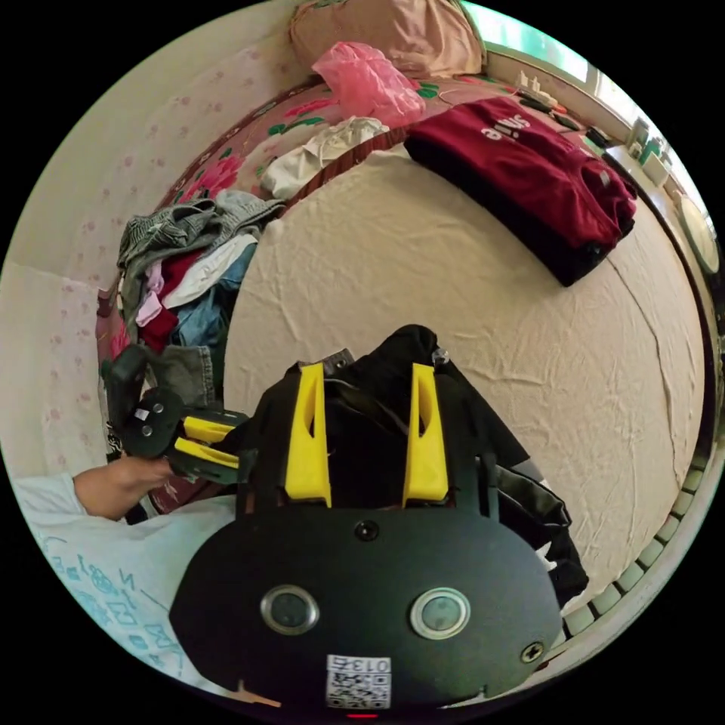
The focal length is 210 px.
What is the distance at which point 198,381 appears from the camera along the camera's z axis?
0.33 meters

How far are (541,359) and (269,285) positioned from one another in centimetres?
38.8

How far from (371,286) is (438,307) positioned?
0.09 m

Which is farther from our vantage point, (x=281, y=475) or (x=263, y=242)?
(x=263, y=242)

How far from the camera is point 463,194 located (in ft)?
0.74

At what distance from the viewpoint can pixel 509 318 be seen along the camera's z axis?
211mm

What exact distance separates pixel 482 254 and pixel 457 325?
0.337 ft

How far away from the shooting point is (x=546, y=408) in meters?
0.19

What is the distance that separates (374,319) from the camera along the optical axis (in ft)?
0.83

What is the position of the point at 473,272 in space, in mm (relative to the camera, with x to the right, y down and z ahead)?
(134, -118, 224)

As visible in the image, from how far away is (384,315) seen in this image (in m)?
0.25

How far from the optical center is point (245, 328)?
0.997 feet

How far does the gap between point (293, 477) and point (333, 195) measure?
0.39 m

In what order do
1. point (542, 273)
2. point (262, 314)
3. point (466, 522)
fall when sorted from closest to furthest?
point (466, 522)
point (542, 273)
point (262, 314)

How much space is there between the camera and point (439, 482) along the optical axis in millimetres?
60

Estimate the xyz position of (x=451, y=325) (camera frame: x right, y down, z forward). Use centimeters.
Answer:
(10.2, -5.0, 22.9)

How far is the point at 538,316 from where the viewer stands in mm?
201

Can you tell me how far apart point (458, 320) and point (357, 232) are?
0.18m

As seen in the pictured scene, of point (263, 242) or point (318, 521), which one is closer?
point (318, 521)

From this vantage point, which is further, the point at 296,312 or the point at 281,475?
the point at 296,312

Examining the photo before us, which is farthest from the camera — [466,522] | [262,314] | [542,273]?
[262,314]

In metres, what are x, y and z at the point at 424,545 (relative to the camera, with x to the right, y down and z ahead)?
(0.015, 0.044, 0.040)

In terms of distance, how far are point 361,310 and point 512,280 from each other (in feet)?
0.64
